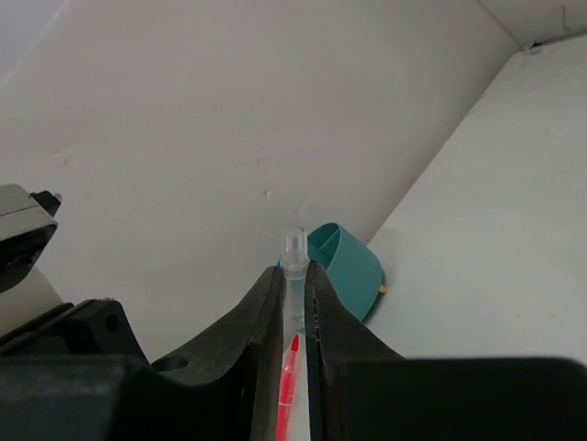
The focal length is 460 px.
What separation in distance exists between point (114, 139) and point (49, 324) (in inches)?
20.64

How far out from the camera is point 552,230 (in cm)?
42.0

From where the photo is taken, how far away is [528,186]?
0.486 m

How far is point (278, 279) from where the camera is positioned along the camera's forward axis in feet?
0.416

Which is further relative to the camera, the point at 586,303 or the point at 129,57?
the point at 129,57

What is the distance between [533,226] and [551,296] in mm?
92

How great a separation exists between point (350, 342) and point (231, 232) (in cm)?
64.0

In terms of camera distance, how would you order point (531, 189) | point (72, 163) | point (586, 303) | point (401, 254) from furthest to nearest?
point (72, 163)
point (401, 254)
point (531, 189)
point (586, 303)

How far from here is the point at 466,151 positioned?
2.107ft

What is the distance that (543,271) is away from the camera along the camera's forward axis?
1.309 ft

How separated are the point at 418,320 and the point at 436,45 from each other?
458mm

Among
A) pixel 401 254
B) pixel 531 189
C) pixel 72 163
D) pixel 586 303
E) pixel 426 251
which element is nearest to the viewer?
pixel 586 303

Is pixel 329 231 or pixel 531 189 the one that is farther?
pixel 329 231

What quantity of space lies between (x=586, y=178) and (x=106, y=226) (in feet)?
2.023

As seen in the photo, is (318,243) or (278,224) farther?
(278,224)

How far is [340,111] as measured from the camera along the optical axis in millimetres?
711

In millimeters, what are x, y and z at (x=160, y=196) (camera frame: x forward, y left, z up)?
(688, 197, 35)

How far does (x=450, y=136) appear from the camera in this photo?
0.712 metres

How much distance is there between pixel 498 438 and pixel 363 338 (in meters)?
0.056

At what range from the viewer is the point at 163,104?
0.666 meters

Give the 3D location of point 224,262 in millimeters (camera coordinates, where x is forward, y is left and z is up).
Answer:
(720, 108, -66)

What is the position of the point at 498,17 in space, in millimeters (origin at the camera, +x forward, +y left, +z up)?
(719, -334, 330)

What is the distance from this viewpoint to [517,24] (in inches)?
27.66
